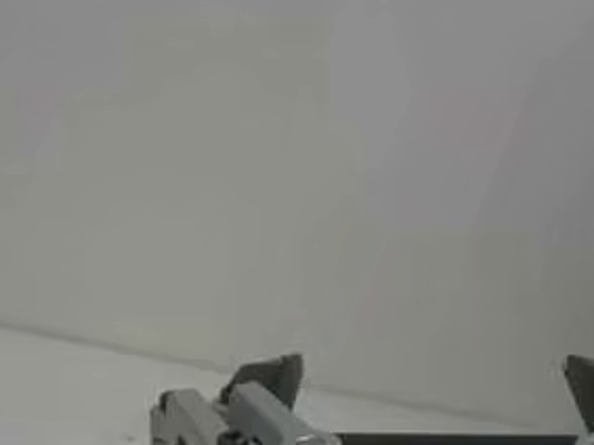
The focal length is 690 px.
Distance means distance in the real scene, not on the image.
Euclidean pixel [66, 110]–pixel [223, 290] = 21 cm
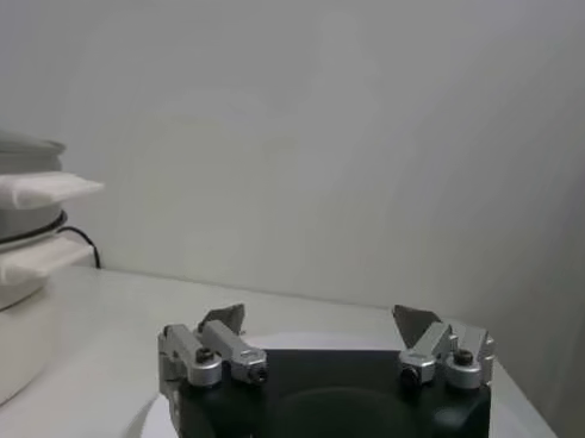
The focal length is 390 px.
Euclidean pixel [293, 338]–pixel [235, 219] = 23 cm
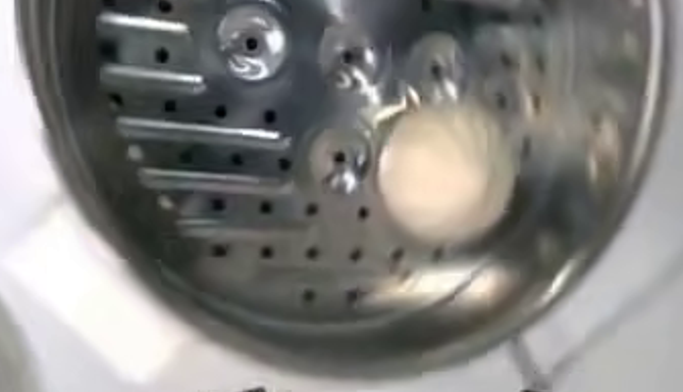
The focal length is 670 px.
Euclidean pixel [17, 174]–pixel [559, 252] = 34 cm
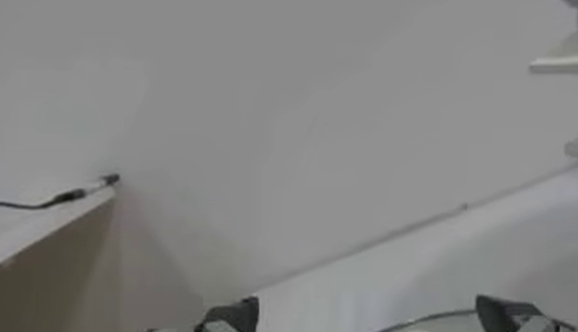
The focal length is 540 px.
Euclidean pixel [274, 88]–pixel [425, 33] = 20 cm
